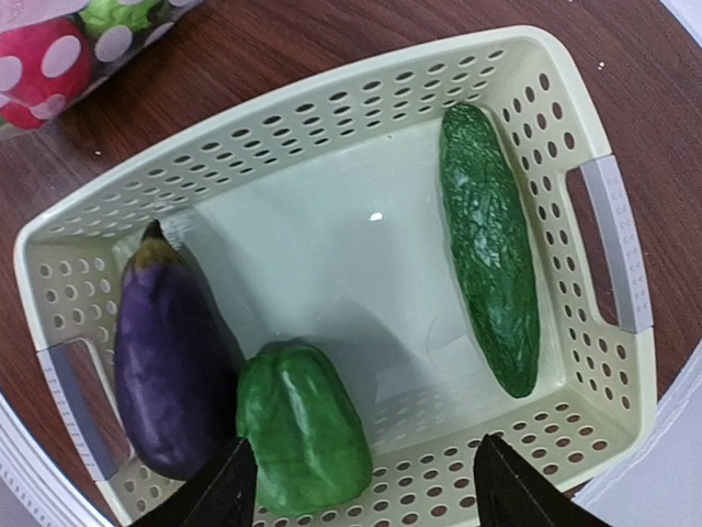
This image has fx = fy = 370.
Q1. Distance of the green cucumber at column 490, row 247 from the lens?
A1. Roughly 173mm.

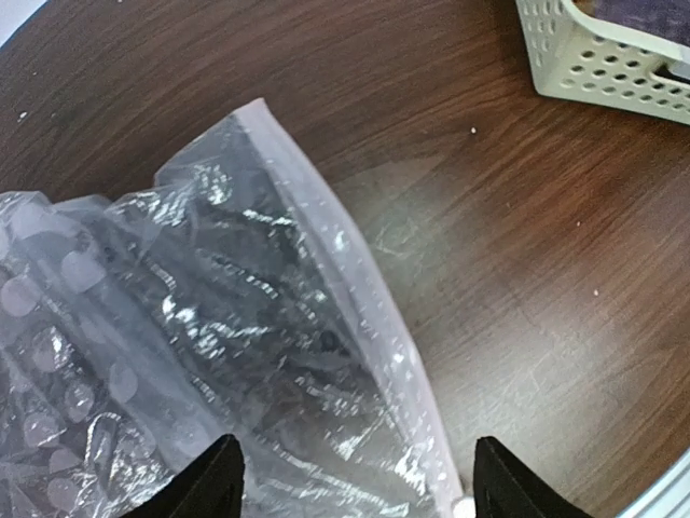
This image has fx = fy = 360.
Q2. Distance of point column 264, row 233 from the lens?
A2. Roughly 174mm.

